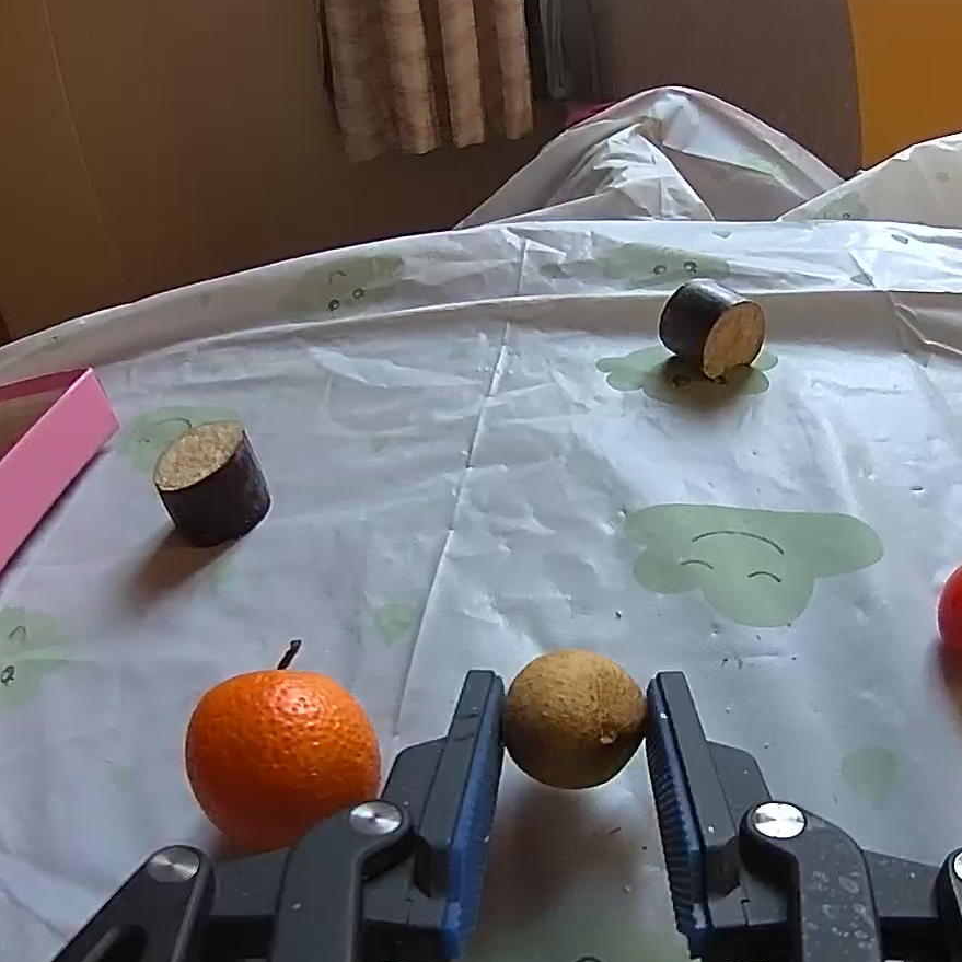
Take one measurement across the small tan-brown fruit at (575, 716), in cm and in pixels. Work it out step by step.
Actual size ~ 2.5 cm
Opposite edges: (575, 649), (575, 789)
Apparent size = 789 - 649 = 140 px
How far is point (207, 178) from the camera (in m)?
1.046
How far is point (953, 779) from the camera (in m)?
0.116
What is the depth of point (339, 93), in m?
0.846
